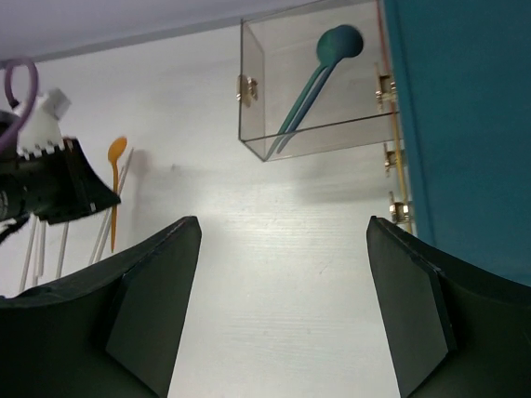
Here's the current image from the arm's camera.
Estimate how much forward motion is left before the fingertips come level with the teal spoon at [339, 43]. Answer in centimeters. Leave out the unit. 30.7
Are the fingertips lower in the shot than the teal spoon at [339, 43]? yes
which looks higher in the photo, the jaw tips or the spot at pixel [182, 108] the spot at pixel [182, 108]
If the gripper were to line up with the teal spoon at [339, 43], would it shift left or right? right
